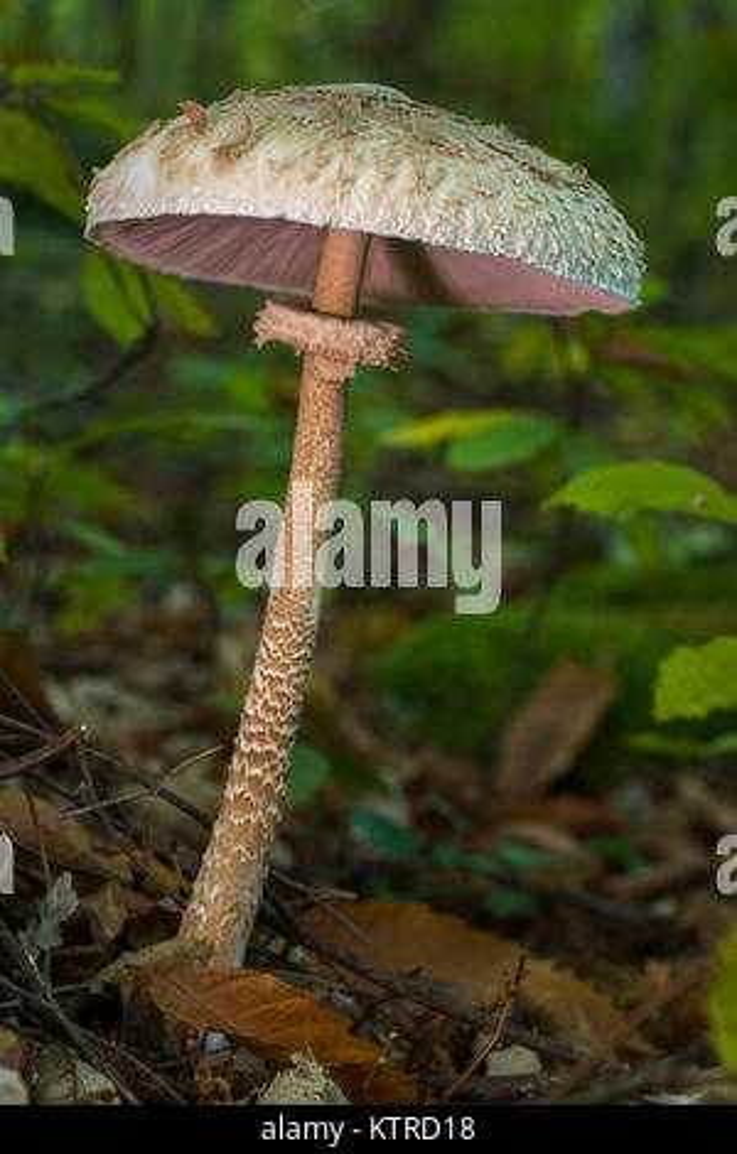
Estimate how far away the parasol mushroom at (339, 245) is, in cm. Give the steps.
Edge pixels: (610, 198), (155, 952)
Physical size ~ 21.8 cm
Size in pixels = sqrt((610 - 155)**2 + (952 - 198)**2) = 881 px
Focal length ~ 1900 px
Distance from the camera = focal length * physical size / size in pixels = 1900 * 21.8 / 881 = 47.0 cm
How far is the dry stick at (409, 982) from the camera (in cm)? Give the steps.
Edge pixels: (269, 886), (574, 1057)
Physical size ~ 9.0 cm
Size in pixels = sqrt((574 - 269)**2 + (1057 - 886)**2) = 350 px
Distance from the camera = focal length * physical size / size in pixels = 1900 * 9.0 / 350 = 48.9 cm
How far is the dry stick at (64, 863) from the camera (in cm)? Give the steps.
Edge pixels: (14, 855), (130, 883)
Physical size ~ 3.1 cm
Size in pixels = sqrt((130 - 14)**2 + (883 - 855)**2) = 119 px
Distance from the camera = focal length * physical size / size in pixels = 1900 * 3.1 / 119 = 49.5 cm
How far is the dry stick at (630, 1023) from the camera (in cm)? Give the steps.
Edge pixels: (540, 1103), (701, 963)
Physical size ~ 4.5 cm
Size in pixels = sqrt((701 - 540)**2 + (1103 - 963)**2) = 213 px
Distance from the camera = focal length * physical size / size in pixels = 1900 * 4.5 / 213 = 40.1 cm
